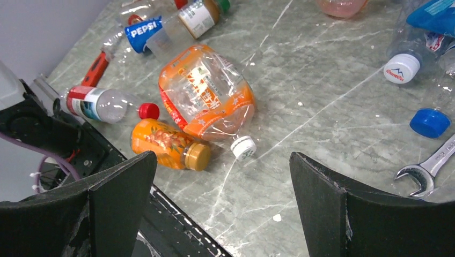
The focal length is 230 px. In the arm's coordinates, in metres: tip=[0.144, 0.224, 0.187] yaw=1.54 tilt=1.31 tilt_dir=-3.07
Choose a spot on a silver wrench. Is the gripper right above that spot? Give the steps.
Silver wrench: at (422, 171)
Going straight down, the gripper lands at: (278, 194)
Error right in the picture ≈ 0.160 m
Error up in the picture ≈ 0.015 m
Picture right, in the arm's axes = (cos(yaw), sin(yaw)) = (cos(1.54), sin(1.54)) = (0.031, 1.000)
Picture up, in the arm's axes = (-sin(yaw), cos(yaw)) = (-1.000, 0.031)
Move = error right × picture right + error up × picture up = 0.160 × (0.031, 1.000) + 0.015 × (-1.000, 0.031) = (-0.010, 0.160) m
New position = tip + move = (0.144, 0.224) + (-0.010, 0.160) = (0.134, 0.384) m
Distance to move = √((-0.010)² + 0.160²) = 0.160 m
Lined up (within 0.02 m)? 0.160 ≥ 0.02, so no
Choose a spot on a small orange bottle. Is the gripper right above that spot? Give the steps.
Small orange bottle: at (182, 153)
Going straight down, the gripper lands at: (278, 194)
Error right in the picture ≈ -0.119 m
Error up in the picture ≈ 0.052 m
Picture right, in the arm's axes = (cos(yaw), sin(yaw)) = (cos(1.54), sin(1.54)) = (0.031, 1.000)
Picture up, in the arm's axes = (-sin(yaw), cos(yaw)) = (-1.000, 0.031)
Move = error right × picture right + error up × picture up = -0.119 × (0.031, 1.000) + 0.052 × (-1.000, 0.031) = (-0.056, -0.117) m
New position = tip + move = (0.144, 0.224) + (-0.056, -0.117) = (0.088, 0.107) m
Distance to move = √((-0.056)² + (-0.117)²) = 0.130 m
Lined up (within 0.02 m)? 0.130 ≥ 0.02, so no
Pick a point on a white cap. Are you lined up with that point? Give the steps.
White cap: at (402, 67)
Going straight down, the gripper lands at: (278, 194)
Error right in the picture ≈ 0.159 m
Error up in the picture ≈ 0.126 m
Picture right, in the arm's axes = (cos(yaw), sin(yaw)) = (cos(1.54), sin(1.54)) = (0.031, 1.000)
Picture up, in the arm's axes = (-sin(yaw), cos(yaw)) = (-1.000, 0.031)
Move = error right × picture right + error up × picture up = 0.159 × (0.031, 1.000) + 0.126 × (-1.000, 0.031) = (-0.121, 0.163) m
New position = tip + move = (0.144, 0.224) + (-0.121, 0.163) = (0.023, 0.387) m
Distance to move = √((-0.121)² + 0.163²) = 0.203 m
Lined up (within 0.02 m)? 0.203 ≥ 0.02, so no
